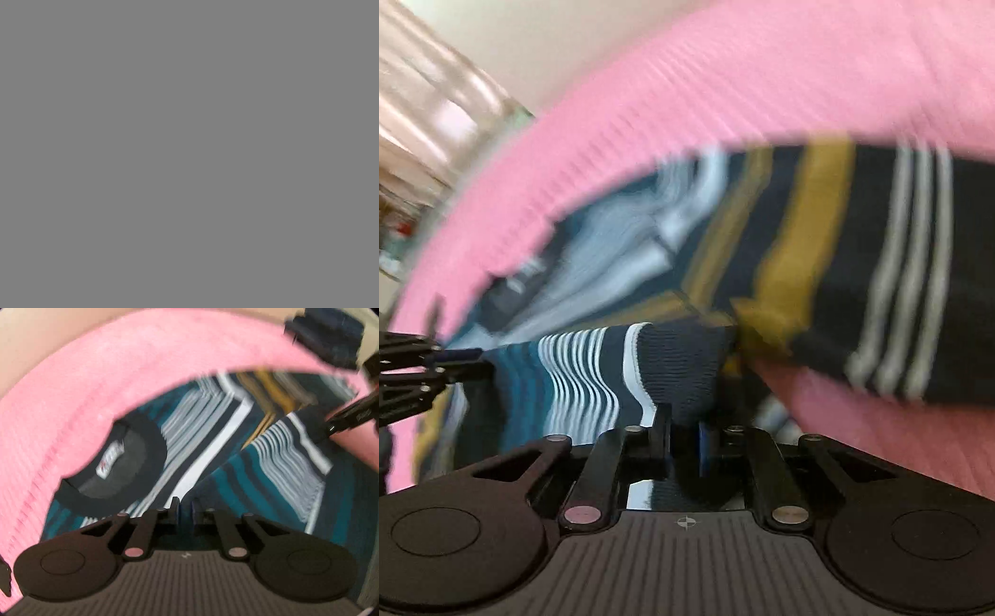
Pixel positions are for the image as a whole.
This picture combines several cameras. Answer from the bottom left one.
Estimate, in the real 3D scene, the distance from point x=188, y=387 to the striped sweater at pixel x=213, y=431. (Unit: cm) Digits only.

10.4

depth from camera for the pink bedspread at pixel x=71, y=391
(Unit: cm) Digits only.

31.6

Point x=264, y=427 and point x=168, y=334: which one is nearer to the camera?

point x=264, y=427

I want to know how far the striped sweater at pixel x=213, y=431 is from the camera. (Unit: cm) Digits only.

23.0

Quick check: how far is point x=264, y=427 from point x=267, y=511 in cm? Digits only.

12.4

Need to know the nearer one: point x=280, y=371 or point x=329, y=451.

point x=329, y=451

